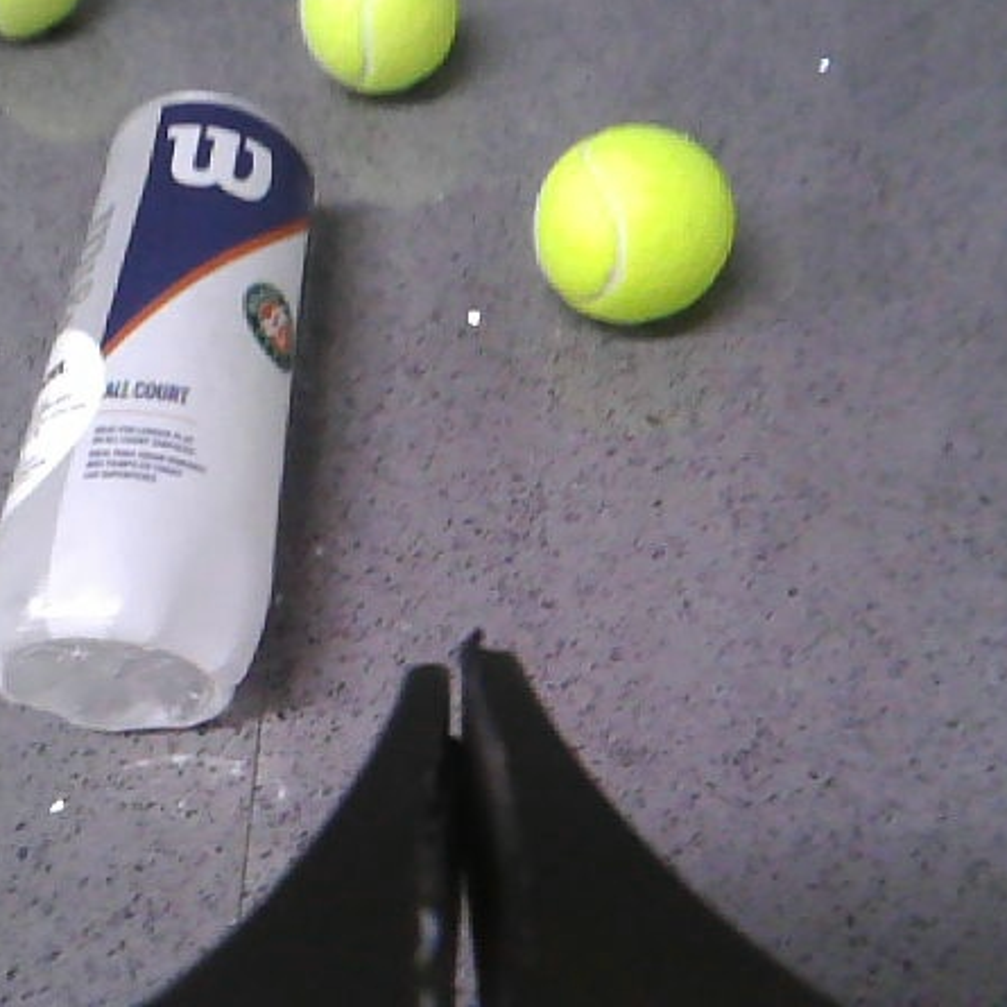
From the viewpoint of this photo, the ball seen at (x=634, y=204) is 34.4 centimetres away.
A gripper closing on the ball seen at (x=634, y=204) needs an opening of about 6.4 centimetres.
